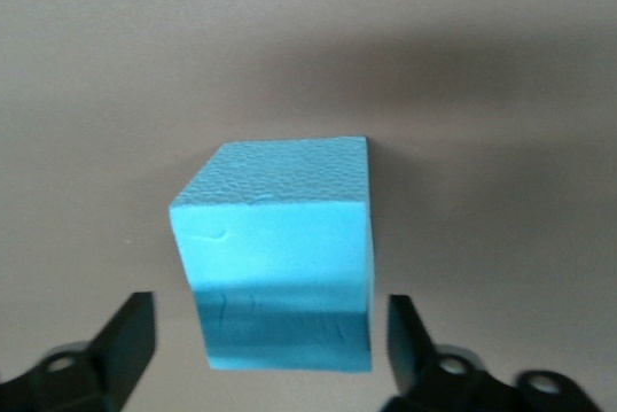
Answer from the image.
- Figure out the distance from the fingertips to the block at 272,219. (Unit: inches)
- approx 1.9 in
